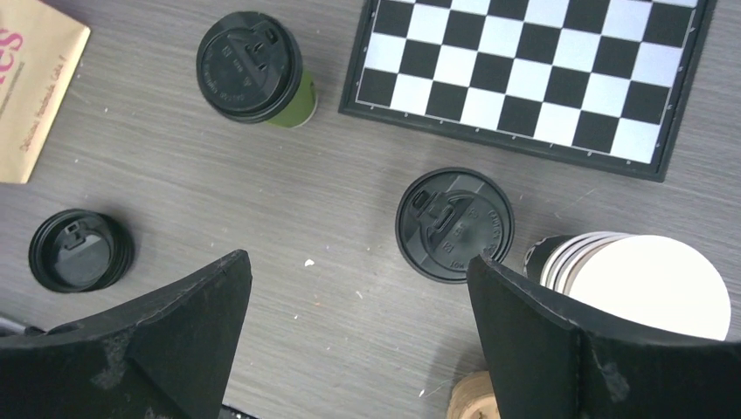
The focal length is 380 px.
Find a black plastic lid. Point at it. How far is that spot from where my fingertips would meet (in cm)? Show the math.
Where the fingertips would meet: at (358, 260), depth ≈ 14.9 cm
Black plastic lid: at (80, 250), depth ≈ 41.8 cm
Forward = object depth - fingertip depth = 41.8 - 14.9 = 26.9 cm
Right of the fingertips ≈ -31.6 cm
Down from the fingertips ≈ 2.3 cm
Distance = √(forward² + right² + down²) = √(26.9² + (-31.6)² + 2.3²) = 41.6 cm
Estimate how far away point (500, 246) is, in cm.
27.6
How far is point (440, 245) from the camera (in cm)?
28.0
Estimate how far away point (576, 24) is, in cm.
35.3
